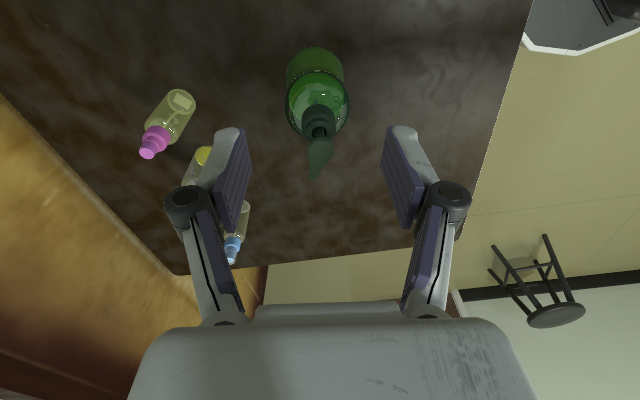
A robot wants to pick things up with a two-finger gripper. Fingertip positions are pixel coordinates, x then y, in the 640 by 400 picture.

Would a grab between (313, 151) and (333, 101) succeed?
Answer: No

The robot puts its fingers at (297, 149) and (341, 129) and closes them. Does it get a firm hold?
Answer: Yes

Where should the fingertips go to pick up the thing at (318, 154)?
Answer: [[292, 134], [335, 150]]

